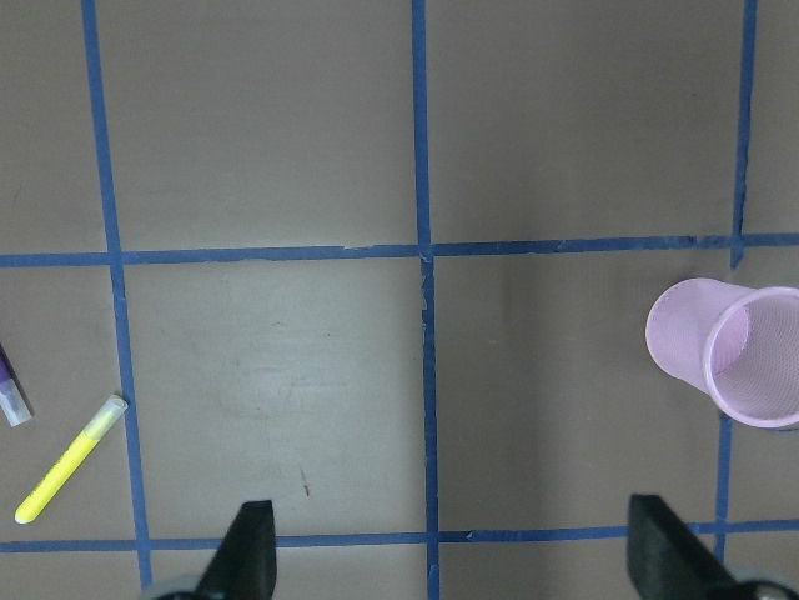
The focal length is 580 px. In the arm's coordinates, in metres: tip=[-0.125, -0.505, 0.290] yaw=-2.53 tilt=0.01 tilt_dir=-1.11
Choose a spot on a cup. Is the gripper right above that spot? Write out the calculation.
Cup: pixel (730, 354)
Where the gripper would land: (421, 334)
Gap right in the image ≈ 0.242 m
Gap up in the image ≈ -0.021 m
Image right, in the arm's axes = (cos(yaw), sin(yaw)) = (cos(-2.53), sin(-2.53)) = (-0.819, -0.574)
Image up, in the arm's axes = (-sin(yaw), cos(yaw)) = (0.574, -0.819)
Move = gap right × image right + gap up × image up = 0.242 × (-0.819, -0.574) + (-0.021) × (0.574, -0.819) = (-0.210, -0.122) m
Goal = tip + move = (-0.125, -0.505) + (-0.210, -0.122) = (-0.335, -0.627) m
Distance to move = √((-0.210)² + (-0.122)²) = 0.243 m
Lined up (within 0.02 m)? 0.243 ≥ 0.02, so no
